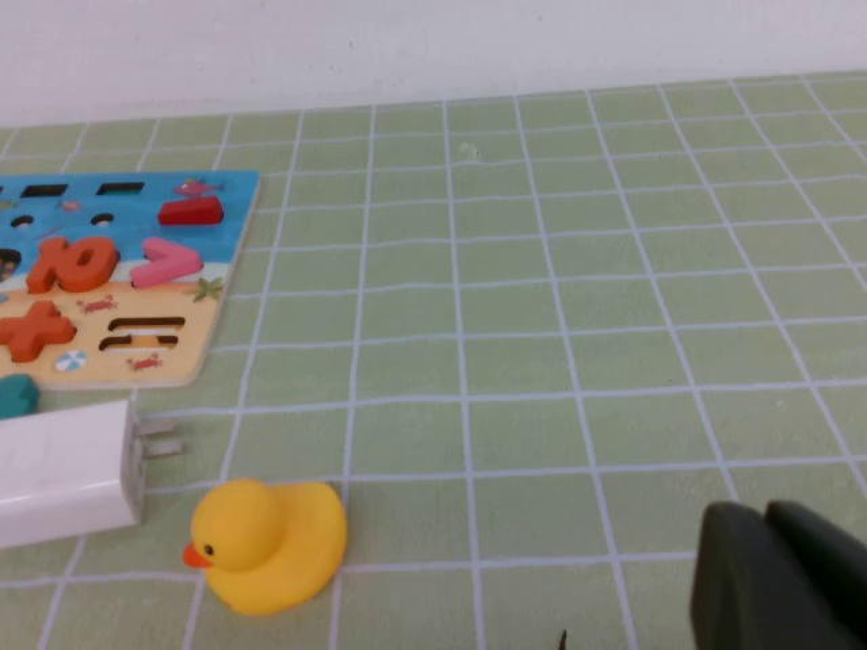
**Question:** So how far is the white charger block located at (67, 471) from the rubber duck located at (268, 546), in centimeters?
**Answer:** 7.5 centimetres

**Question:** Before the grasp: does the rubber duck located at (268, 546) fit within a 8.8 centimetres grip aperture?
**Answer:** Yes

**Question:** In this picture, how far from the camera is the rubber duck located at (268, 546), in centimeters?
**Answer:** 24.3 centimetres

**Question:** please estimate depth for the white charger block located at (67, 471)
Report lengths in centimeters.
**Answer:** 26.6 centimetres

